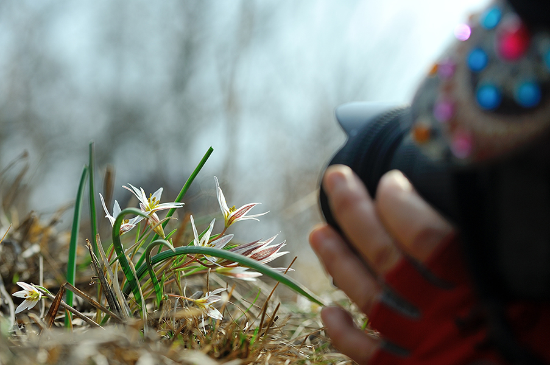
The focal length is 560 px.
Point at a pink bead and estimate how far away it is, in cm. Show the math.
Position in the image: (513, 39)
Edge pixels: (508, 60), (518, 18)
Span in pixels = sqrt((518 - 508)^2 + (60 - 18)^2) = 43 px
Physical span: about 1.8 cm
Distance from the camera = focal length * physical span / span in pixels = 560 * 1.8 / 43 = 23.4 cm
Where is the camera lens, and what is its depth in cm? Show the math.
Position in the image: (388, 153)
Edge pixels: (335, 113), (455, 207)
Span in pixels = sqrt((455 - 335)^2 + (207 - 113)^2) = 152 px
Physical span: about 8.6 cm
Distance from the camera = focal length * physical span / span in pixels = 560 * 8.6 / 152 = 31.7 cm
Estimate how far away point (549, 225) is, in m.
0.243
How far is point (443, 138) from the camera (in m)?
0.260
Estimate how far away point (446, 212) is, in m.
0.270
